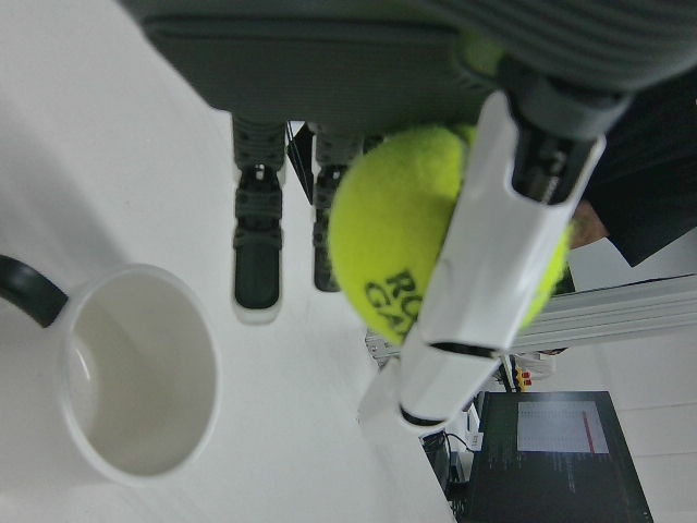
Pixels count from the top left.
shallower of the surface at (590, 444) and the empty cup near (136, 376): empty cup near (136, 376)
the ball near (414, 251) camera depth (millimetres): 101
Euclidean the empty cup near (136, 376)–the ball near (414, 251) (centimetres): 21.9
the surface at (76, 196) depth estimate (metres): 0.300
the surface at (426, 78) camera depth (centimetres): 8.5
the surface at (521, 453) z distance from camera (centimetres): 98.7
